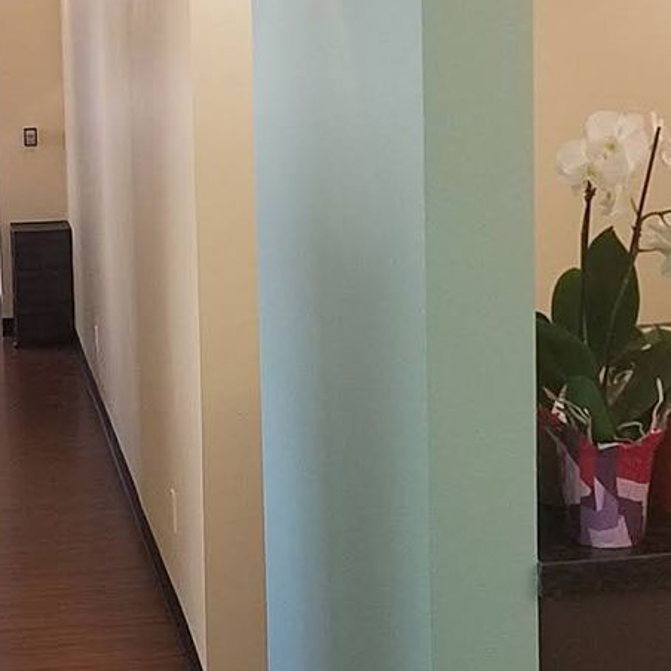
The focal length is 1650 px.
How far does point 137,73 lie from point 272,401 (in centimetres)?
277

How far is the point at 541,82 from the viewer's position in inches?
184

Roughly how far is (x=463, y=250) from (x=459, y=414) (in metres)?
0.19

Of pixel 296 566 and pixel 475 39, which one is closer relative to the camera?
pixel 475 39

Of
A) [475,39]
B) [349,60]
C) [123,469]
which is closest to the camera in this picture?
[475,39]

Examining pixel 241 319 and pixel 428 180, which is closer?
pixel 428 180

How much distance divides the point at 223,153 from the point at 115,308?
8.59 feet

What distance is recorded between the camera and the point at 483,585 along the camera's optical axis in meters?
1.91

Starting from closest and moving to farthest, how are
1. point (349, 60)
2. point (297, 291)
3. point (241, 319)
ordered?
point (349, 60) → point (297, 291) → point (241, 319)

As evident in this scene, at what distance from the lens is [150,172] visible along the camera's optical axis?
512 cm

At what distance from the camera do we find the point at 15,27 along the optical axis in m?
9.81

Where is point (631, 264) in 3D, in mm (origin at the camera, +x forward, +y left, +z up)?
(2005, -357, 85)

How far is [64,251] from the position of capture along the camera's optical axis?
9.31 metres

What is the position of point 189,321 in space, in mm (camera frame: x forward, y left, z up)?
(4390, 391, 37)

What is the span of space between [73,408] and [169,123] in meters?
3.49

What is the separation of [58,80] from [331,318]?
7838 mm

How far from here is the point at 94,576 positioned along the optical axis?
5444 millimetres

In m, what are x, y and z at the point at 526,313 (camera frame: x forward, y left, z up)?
(1.87, -0.21, 0.02)

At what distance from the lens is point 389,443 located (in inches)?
81.0

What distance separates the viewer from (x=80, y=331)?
29.6 feet

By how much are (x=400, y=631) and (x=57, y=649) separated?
2.95m

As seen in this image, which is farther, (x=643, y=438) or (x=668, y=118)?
(x=668, y=118)

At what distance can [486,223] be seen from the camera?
6.06 feet
